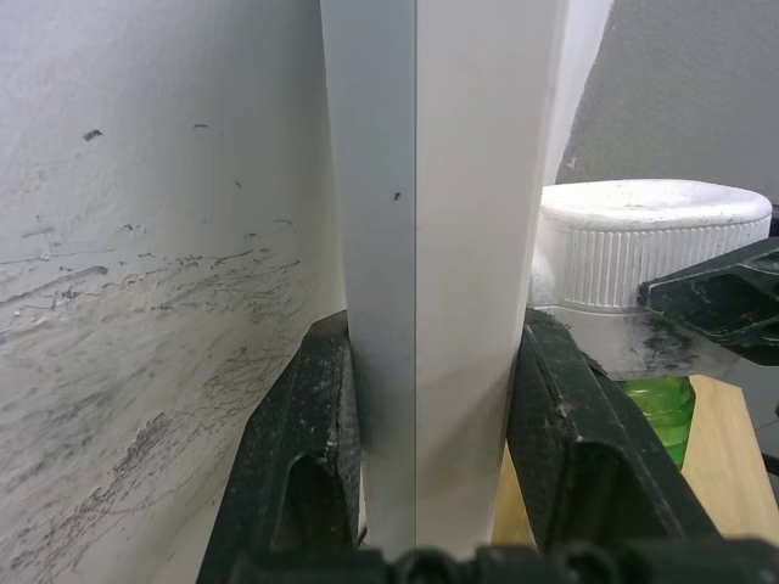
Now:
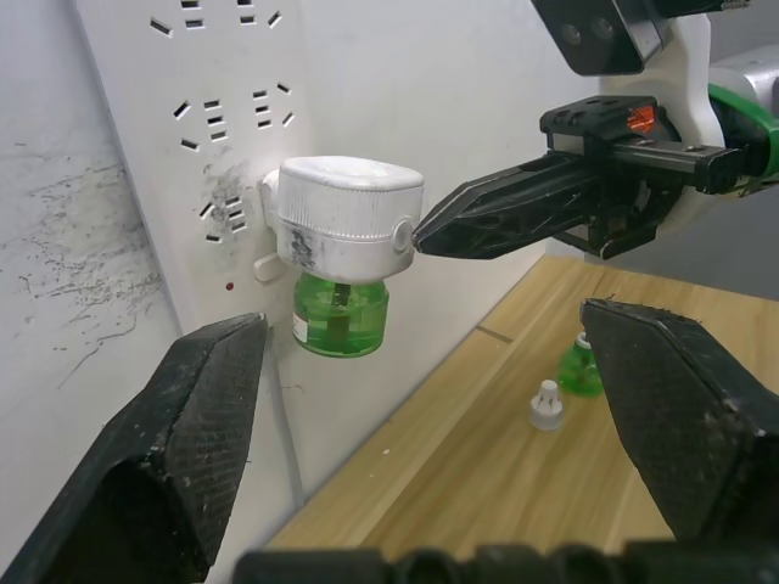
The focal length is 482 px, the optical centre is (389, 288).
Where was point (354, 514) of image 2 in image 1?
out of view
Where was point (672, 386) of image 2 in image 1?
on the gripper
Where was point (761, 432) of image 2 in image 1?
on the gripper
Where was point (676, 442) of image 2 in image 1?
on the gripper
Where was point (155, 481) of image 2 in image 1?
on the gripper
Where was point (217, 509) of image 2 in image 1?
on the gripper
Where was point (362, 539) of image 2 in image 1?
out of view
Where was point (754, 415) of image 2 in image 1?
on the gripper
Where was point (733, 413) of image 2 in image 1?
on the gripper
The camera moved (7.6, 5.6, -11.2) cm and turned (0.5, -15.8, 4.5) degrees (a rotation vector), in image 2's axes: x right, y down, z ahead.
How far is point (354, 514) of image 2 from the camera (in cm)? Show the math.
Match in image 1: out of view, so can't triangulate
Depth by eye ≈ 35.0 cm
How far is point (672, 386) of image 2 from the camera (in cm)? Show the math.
Match in image 1: it moves with the camera, so can't triangulate
Depth by eye ≈ 7.3 cm
